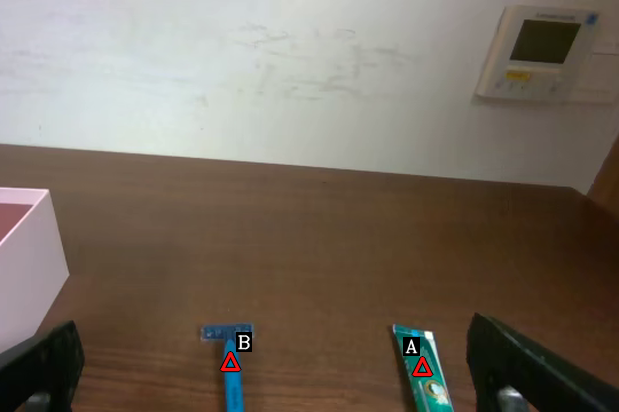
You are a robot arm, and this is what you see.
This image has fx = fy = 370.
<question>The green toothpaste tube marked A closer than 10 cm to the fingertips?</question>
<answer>No</answer>
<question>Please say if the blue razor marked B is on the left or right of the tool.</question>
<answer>Left</answer>
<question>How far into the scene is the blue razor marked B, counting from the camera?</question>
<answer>About 26.9 cm</answer>
